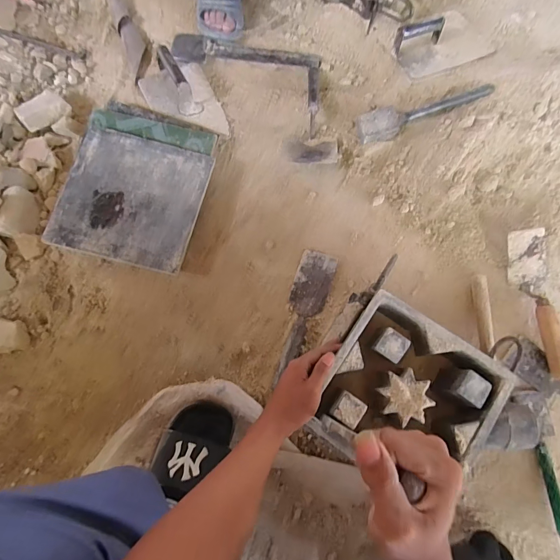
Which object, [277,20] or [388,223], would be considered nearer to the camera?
[388,223]

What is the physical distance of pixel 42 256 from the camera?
69.0cm

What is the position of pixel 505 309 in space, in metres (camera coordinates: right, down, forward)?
(0.421, 0.054, 0.665)

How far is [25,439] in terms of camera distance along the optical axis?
0.607m

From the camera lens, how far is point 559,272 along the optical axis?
2.246 ft

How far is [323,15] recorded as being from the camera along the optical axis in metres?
0.837

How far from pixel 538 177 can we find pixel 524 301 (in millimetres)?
258

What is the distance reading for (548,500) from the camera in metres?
0.573

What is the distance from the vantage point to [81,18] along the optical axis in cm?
86.6

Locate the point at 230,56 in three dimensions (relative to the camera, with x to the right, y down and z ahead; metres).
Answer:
(-0.112, -0.511, 0.819)

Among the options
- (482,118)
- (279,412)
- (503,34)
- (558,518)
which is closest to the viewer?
(279,412)

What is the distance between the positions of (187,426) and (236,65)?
778 mm

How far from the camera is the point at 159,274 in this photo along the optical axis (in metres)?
0.684

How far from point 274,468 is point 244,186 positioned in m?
0.541

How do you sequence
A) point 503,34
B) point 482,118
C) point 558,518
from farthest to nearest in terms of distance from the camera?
point 503,34 → point 482,118 → point 558,518

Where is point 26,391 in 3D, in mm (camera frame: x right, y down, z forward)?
(-449, 197, 633)

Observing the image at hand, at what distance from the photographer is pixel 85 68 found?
0.817m

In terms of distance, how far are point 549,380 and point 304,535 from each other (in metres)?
0.490

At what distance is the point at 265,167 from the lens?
30.04 inches

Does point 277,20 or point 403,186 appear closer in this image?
point 403,186

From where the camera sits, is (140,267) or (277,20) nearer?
(140,267)

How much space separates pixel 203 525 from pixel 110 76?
2.974ft

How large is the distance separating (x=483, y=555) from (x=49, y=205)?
3.196 ft
